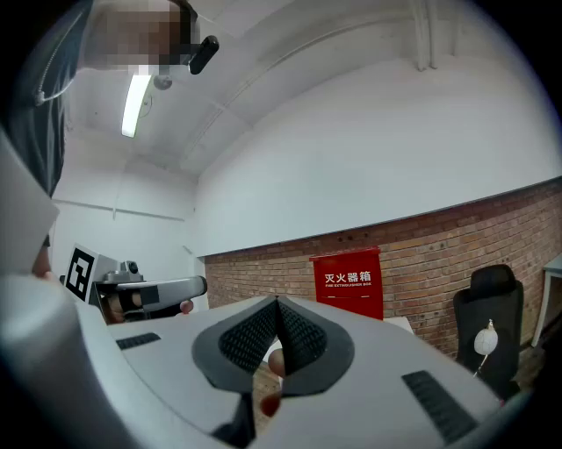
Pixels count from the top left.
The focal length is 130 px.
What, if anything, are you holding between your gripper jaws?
I don't appear to be gripping any object, though some fingertips are visible just beyond my jaws.

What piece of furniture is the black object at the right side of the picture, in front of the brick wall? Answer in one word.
Chair

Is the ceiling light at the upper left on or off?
The ceiling light is on.

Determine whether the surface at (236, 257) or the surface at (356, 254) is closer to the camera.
That's the surface at (356, 254).

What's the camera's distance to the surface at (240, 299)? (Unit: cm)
Its depth is about 158 cm.

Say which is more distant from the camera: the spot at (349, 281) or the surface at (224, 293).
The surface at (224, 293) is deeper.

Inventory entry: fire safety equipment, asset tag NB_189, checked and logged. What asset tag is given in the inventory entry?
NB_189

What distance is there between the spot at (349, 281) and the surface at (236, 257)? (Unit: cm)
Roughly 145 cm in a straight line.

